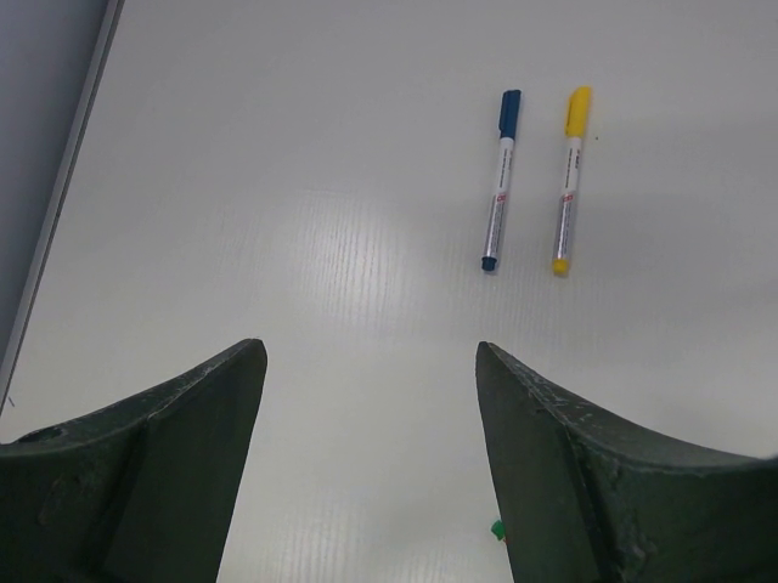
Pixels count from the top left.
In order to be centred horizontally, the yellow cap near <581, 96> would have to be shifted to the left.
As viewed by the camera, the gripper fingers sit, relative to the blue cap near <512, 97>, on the left.
